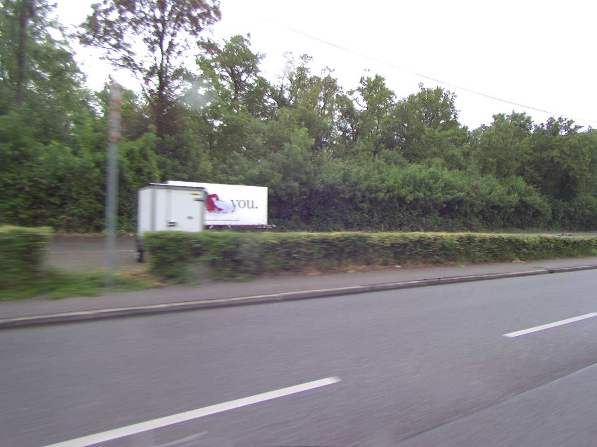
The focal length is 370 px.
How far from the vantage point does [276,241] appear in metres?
8.63

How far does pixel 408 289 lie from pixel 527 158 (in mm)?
59485

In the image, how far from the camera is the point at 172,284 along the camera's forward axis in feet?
23.4

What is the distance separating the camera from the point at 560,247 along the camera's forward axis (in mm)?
15992

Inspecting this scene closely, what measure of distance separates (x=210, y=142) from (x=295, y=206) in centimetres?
966

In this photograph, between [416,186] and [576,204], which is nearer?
[416,186]

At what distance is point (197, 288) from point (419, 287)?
488 centimetres

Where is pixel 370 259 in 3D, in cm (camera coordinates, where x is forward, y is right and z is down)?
(1029, 204, 97)

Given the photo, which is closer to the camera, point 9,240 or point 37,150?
point 9,240

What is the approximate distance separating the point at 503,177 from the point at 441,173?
23365 millimetres

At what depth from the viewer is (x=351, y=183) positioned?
1247 inches

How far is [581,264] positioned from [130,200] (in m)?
20.0

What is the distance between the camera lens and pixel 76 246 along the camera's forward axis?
41.8 ft

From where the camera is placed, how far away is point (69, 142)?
19663 mm

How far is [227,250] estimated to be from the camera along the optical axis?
8.11 meters

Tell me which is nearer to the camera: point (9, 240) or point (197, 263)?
point (9, 240)

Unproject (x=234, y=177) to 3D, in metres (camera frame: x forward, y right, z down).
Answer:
(24.70, -4.26, -2.98)

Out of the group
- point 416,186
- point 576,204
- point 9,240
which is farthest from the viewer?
point 576,204

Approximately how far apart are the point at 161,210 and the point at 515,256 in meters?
12.5

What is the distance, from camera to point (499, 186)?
4242 centimetres

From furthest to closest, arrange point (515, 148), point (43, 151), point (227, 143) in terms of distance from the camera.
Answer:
1. point (515, 148)
2. point (227, 143)
3. point (43, 151)

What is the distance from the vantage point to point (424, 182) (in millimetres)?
36023

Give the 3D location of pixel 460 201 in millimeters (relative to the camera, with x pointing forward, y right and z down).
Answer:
(38309, 16991, -2193)
